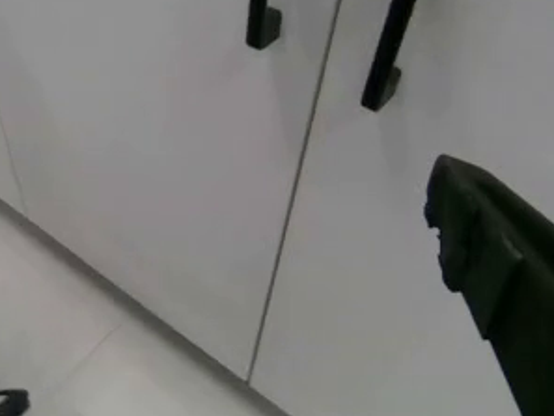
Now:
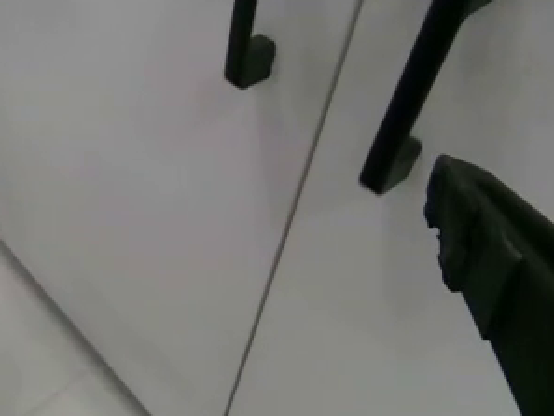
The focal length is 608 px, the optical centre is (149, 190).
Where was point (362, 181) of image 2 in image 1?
[363, 104]
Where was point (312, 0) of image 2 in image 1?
out of view
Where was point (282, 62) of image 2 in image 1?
[288, 26]
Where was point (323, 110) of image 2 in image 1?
[325, 57]
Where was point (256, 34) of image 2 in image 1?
[268, 6]
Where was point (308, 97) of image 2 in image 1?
[312, 49]
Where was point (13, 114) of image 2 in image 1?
[36, 101]
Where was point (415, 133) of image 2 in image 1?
[397, 64]
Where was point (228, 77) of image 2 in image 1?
[248, 42]
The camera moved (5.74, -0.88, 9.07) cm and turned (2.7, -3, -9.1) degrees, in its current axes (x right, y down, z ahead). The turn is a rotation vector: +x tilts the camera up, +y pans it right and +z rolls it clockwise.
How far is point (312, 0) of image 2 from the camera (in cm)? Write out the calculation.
Match in image 1: out of view, so can't triangulate
Estimated depth ≈ 24.6 cm
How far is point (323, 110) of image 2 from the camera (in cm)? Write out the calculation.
Match in image 1: (325, 57)
Lens distortion: small
Corrected for the turn = (325, 57) rotated by (-2.7, 3, 9.1) degrees = (375, 117)
Disparity in x = 375 - 323 = 52 px
Pixels from centre = 375 - 149 = 226 px
Depth = (focal length * move right - pixels from centre * move ahead) / disparity = (608 * 5.74 - 226 * 9.07) / 52 = (3489.92 - 2049.82) / 52 = 1440.1 / 52 = 27.7 cm
